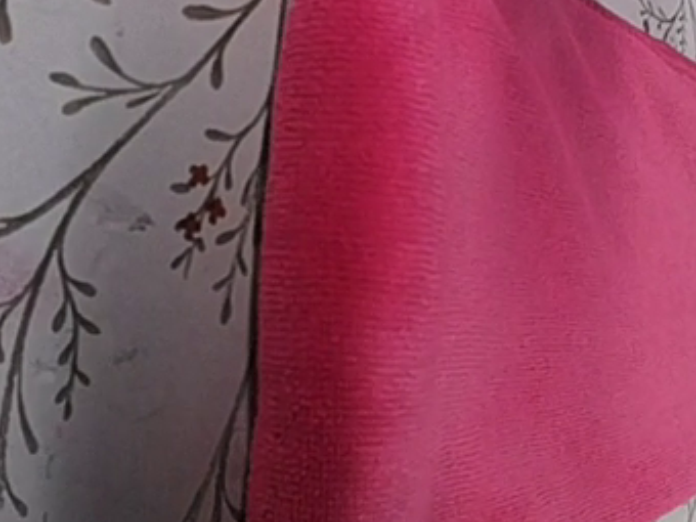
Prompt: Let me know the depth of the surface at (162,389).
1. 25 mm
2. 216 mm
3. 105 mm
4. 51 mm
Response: 3

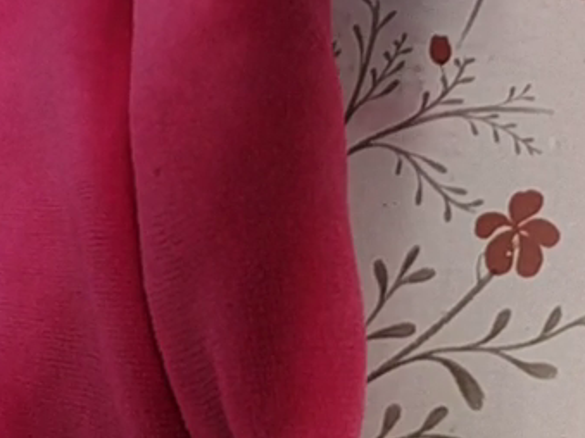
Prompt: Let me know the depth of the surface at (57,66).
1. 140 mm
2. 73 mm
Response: 1

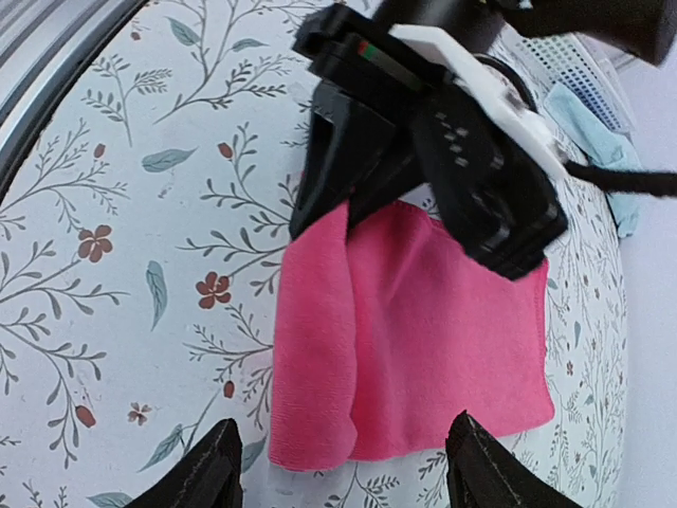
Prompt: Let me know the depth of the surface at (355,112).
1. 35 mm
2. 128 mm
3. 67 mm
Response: 2

